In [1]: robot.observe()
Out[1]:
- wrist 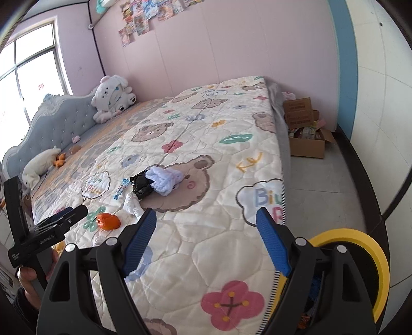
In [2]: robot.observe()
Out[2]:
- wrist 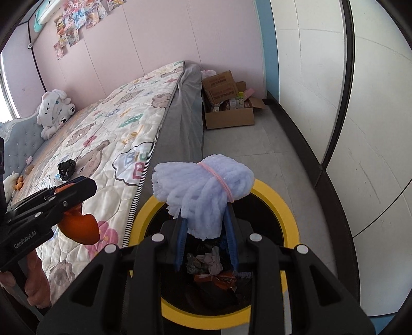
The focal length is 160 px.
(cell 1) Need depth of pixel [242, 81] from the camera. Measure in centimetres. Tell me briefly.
From where the picture was taken, pixel [242, 81] is about 126 cm away.
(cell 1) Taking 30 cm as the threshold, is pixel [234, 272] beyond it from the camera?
No
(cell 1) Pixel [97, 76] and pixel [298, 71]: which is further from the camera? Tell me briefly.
Checking pixel [97, 76] against pixel [298, 71], the farther from the camera turns out to be pixel [97, 76].
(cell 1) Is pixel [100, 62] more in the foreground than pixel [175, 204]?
No
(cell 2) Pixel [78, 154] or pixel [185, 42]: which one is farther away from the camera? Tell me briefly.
Out of pixel [78, 154] and pixel [185, 42], the one further from the camera is pixel [185, 42].
